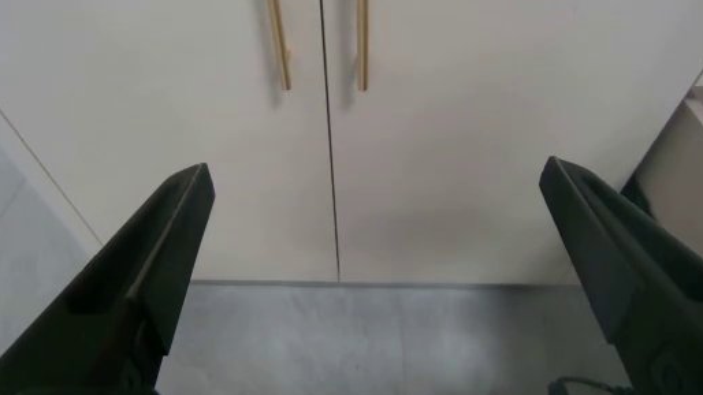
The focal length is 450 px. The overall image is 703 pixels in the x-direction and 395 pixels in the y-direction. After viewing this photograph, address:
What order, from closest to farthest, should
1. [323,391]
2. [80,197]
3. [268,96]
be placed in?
[268,96], [80,197], [323,391]

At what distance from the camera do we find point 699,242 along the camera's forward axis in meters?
0.53

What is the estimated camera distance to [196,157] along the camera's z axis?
57.9 cm

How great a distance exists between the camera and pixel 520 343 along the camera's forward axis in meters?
0.86

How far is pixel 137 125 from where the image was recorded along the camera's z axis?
0.54 m

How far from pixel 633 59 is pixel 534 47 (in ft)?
0.37

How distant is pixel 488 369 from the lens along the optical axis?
0.83 m

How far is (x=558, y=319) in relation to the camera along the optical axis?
0.89m

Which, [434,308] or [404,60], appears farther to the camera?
[434,308]

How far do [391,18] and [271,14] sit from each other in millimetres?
119

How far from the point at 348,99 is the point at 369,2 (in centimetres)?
11.1

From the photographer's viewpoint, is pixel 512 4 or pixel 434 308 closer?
pixel 512 4

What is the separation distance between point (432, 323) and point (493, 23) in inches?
23.85

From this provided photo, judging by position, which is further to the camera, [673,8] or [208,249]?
[208,249]

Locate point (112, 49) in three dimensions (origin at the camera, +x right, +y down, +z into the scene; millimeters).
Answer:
(-249, -154, 461)

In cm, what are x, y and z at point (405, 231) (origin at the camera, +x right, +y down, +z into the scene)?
(8.3, 5.2, 68.6)

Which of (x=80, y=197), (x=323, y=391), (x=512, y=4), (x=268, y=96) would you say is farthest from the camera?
(x=323, y=391)

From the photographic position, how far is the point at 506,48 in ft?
1.52

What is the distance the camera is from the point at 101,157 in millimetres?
590

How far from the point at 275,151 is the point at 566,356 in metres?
0.68

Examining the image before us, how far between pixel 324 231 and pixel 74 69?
1.258 feet

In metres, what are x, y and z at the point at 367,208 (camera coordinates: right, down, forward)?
(0.023, 0.015, 0.645)

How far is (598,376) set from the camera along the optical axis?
823 millimetres
